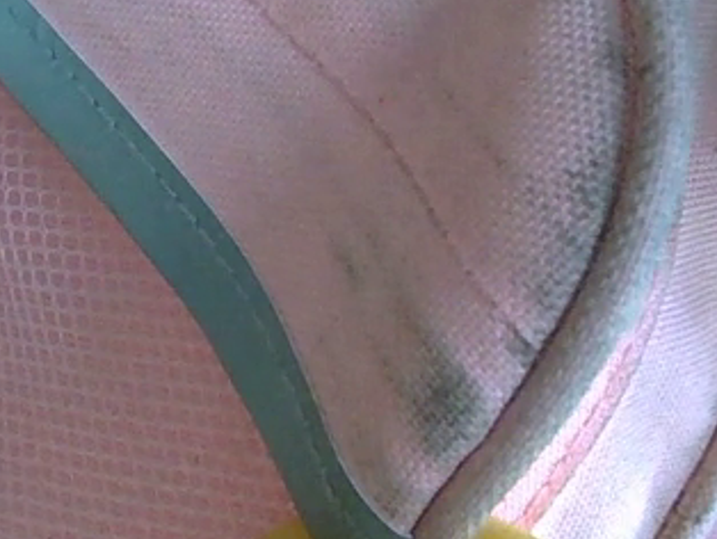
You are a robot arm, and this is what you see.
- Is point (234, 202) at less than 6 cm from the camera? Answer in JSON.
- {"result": false}
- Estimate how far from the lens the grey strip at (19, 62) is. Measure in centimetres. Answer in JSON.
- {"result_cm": 9.9}
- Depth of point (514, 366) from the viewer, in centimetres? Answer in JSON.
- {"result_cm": 9.4}
